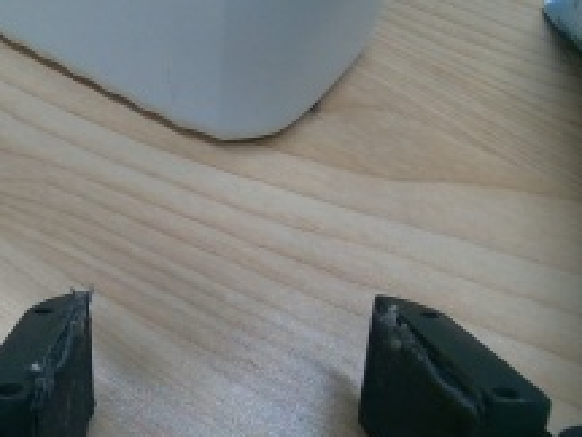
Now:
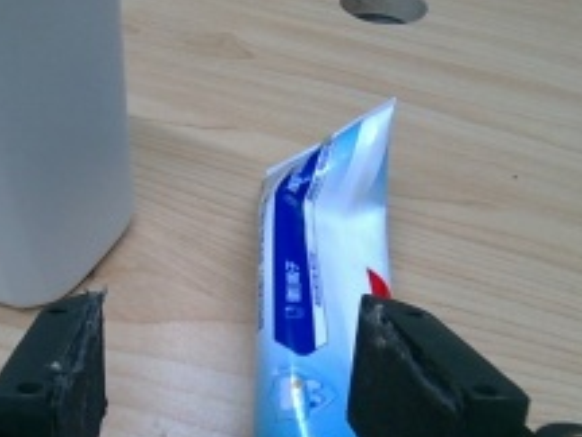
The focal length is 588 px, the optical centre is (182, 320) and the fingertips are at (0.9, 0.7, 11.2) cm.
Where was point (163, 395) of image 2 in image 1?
[439, 282]
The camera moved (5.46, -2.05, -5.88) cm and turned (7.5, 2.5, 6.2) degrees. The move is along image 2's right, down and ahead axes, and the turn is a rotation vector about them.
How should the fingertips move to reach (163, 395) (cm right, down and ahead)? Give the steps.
Same point in image 1: (439, 282)
Lens distortion: small
With the camera's turn undone = (439, 282) rotated by (-7.5, -2.5, -6.2) degrees = (407, 333)
Disparity in x = 407 - 163 = 244 px
Pixels from centre = 407 - 182 = 225 px
Depth = (focal length * move right - pixels from centre * move ahead) / disparity = (588 * 5.46 - 225 * (-5.88)) / 244 = (3210.48 - (-1323)) / 244 = 4533.48 / 244 = 18.6 cm
Right of the camera = (x - centre x) * depth / focal length = (163 - 182) * 18.6 / 588 = -0.6 cm
Down from the camera = (y - centre y) * depth / focal length = (395 - 320) * 18.6 / 588 = 2.4 cm
Offset = (right, down, depth) - fingertips = (-0.6, 2.4, 18.6) - (0.9, 0.7, 11.2) = (-1.5, 1.7, 7.4) cm
Between the fingers? no
